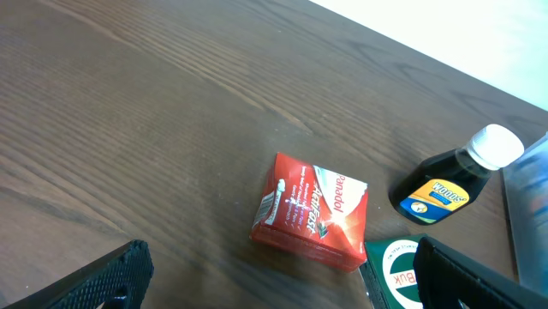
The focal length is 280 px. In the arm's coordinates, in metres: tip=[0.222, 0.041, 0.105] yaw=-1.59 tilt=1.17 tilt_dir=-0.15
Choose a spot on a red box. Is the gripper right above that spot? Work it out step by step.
Red box: pixel (309, 222)
Going straight down, the gripper lands: below the image
Offset right in the image ≈ 0.051 m
Offset up in the image ≈ 0.058 m
Image right, in the arm's axes = (cos(yaw), sin(yaw)) = (cos(-1.59), sin(-1.59)) = (-0.019, -1.000)
Image up, in the arm's axes = (-sin(yaw), cos(yaw)) = (1.000, -0.019)
Move = offset right · image right + offset up · image up = 0.051 · (-0.019, -1.000) + 0.058 · (1.000, -0.019) = (0.057, -0.052) m
Target = tip + move = (0.222, 0.041) + (0.057, -0.052) = (0.279, -0.011) m
Distance to move = √(0.057² + (-0.052)²) = 0.077 m
Lined up (within 0.02 m)? 0.077 ≥ 0.02, so no
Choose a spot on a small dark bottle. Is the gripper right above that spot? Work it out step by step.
Small dark bottle: pixel (443, 184)
Going straight down, the gripper lands: below the image
Offset right in the image ≈ 0.163 m
Offset up in the image ≈ 0.095 m
Image right, in the arm's axes = (cos(yaw), sin(yaw)) = (cos(-1.59), sin(-1.59)) = (-0.019, -1.000)
Image up, in the arm's axes = (-sin(yaw), cos(yaw)) = (1.000, -0.019)
Move = offset right · image right + offset up · image up = 0.163 · (-0.019, -1.000) + 0.095 · (1.000, -0.019) = (0.092, -0.165) m
Target = tip + move = (0.222, 0.041) + (0.092, -0.165) = (0.314, -0.124) m
Distance to move = √(0.092² + (-0.165)²) = 0.189 m
Lined up (within 0.02 m)? 0.189 ≥ 0.02, so no
